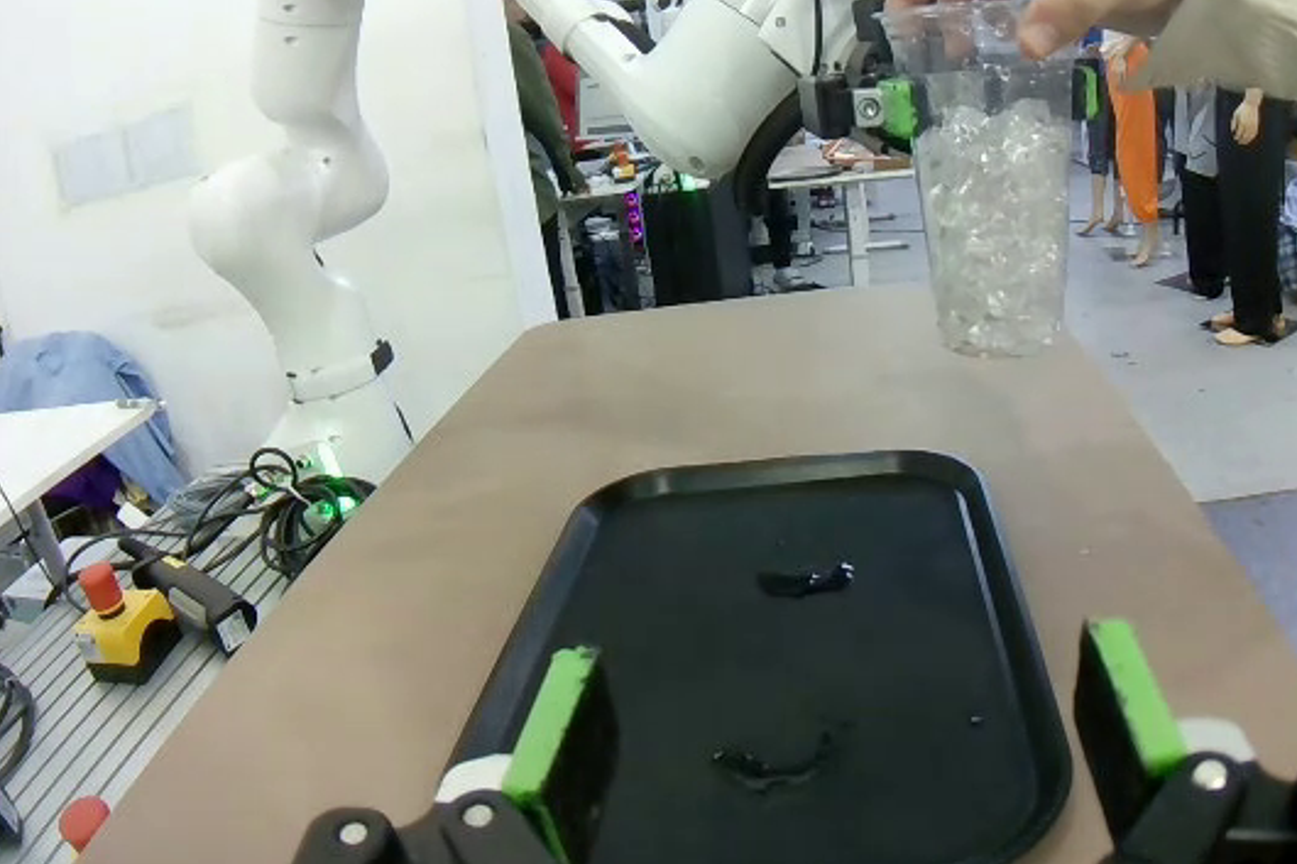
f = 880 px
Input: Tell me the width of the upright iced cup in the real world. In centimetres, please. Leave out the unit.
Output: 6.4
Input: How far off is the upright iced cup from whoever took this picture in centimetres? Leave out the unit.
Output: 35.8
